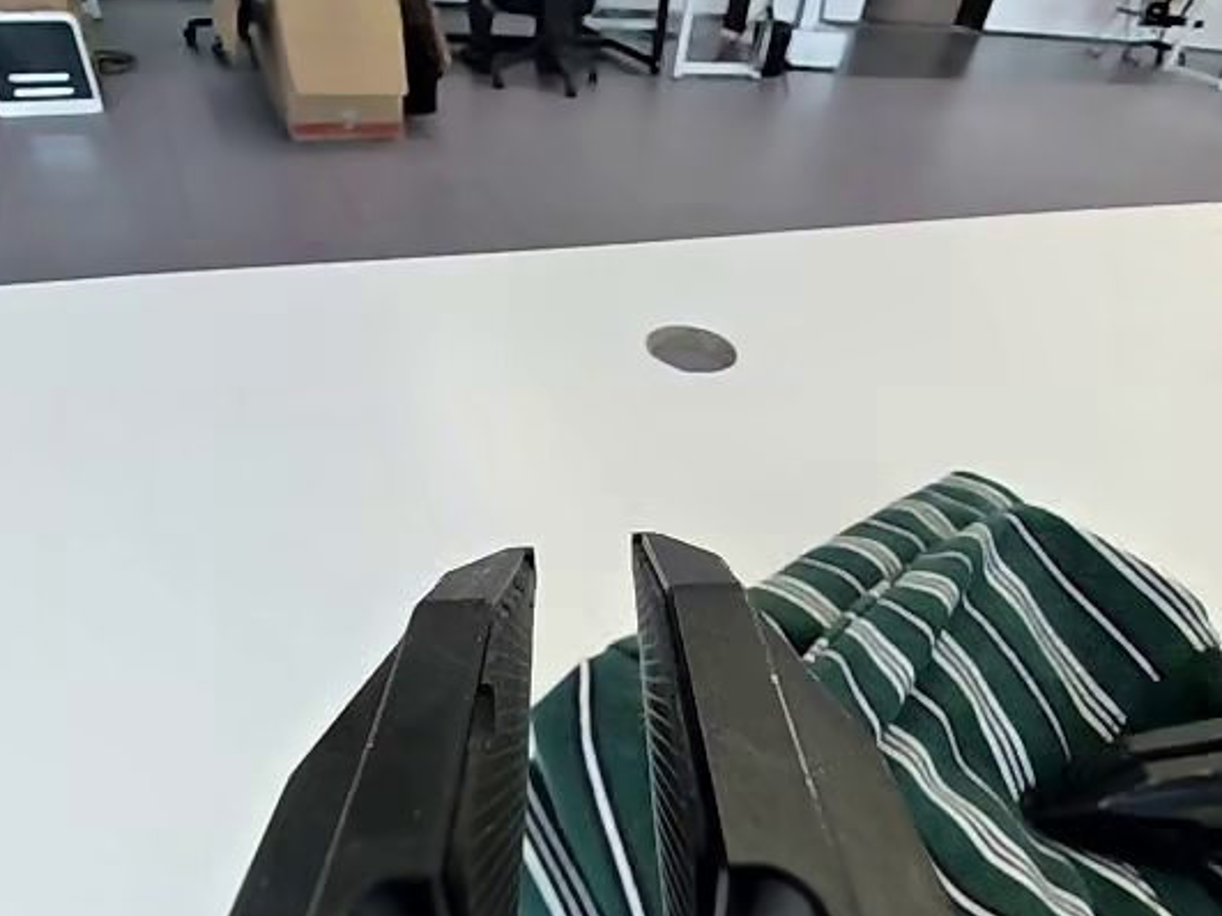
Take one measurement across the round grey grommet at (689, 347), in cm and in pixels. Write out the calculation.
True span ≈ 5.4 cm
Endpoints: (645, 344), (736, 352)
Span in the image = sqrt((736 - 645)^2 + (352 - 344)^2) = 91 px
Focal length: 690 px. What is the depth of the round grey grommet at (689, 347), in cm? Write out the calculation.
Distance from the camera = focal length * true span / span in the image = 690 * 5.4 / 91 = 40.9 cm
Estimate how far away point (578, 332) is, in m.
0.409
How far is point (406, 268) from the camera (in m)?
0.433
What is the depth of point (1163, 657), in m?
0.214
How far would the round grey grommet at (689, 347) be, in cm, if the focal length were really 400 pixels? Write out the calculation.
Distance from the camera = focal length * true span / span in the image = 400 * 5.4 / 91 = 23.7 cm
